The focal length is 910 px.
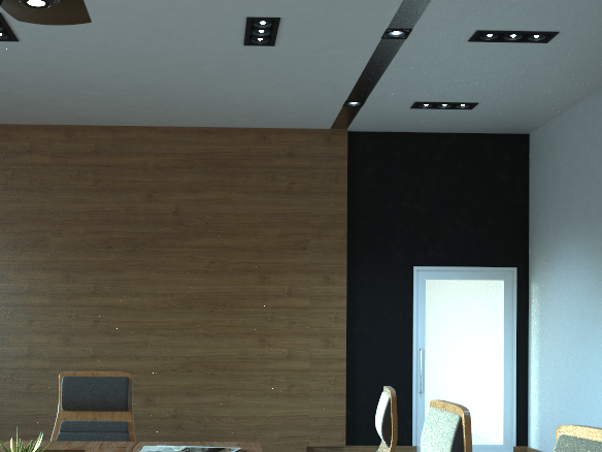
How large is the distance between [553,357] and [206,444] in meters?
6.48

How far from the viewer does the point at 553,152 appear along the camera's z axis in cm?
1022

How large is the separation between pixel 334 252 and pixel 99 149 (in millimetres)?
2906

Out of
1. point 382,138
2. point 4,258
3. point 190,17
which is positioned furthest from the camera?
point 382,138

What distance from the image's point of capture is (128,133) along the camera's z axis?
10415 mm

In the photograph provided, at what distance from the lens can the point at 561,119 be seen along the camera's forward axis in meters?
10.0

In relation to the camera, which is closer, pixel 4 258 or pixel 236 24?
pixel 236 24

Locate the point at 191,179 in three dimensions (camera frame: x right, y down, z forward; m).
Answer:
(-1.25, -0.53, 10.43)

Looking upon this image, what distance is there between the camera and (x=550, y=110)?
9.94 meters

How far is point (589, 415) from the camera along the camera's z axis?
8.92 metres

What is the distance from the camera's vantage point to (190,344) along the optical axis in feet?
33.4

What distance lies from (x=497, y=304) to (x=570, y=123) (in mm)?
2223

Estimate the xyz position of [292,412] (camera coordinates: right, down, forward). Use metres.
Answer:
(-0.09, 2.10, 10.21)

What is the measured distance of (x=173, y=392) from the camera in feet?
33.2

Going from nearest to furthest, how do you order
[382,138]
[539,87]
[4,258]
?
[539,87] → [4,258] → [382,138]

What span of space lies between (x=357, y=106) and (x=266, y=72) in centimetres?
152

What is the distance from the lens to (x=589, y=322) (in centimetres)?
905

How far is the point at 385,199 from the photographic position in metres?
10.7

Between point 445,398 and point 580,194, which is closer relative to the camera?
point 580,194

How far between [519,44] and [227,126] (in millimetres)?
3771

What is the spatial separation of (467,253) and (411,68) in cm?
305

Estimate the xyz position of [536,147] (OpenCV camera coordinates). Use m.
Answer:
(2.66, -0.87, 10.74)
